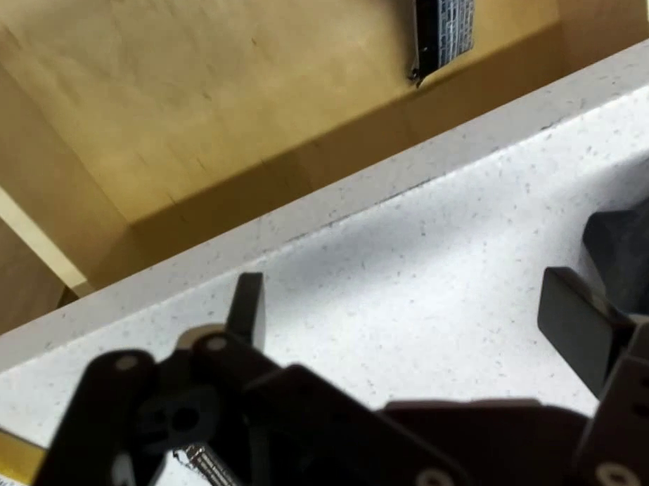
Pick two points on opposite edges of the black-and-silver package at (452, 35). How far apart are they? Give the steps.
Actual size ≈ 3.7 cm
Endpoints: (415, 34), (472, 36)
Size in pixels = √((472 − 415)² + (36 − 34)²) = 57 px
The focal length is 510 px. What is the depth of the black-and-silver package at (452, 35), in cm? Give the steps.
Depth = focal length × actual size ÷ size in pixels = 510 × 3.7 ÷ 57 = 33.1 cm
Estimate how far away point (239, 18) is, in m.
0.323
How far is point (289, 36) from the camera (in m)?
0.333
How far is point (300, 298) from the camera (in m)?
0.254
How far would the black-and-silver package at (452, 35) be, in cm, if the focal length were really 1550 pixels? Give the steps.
Depth = focal length × actual size ÷ size in pixels = 1550 × 3.7 ÷ 57 = 100.6 cm
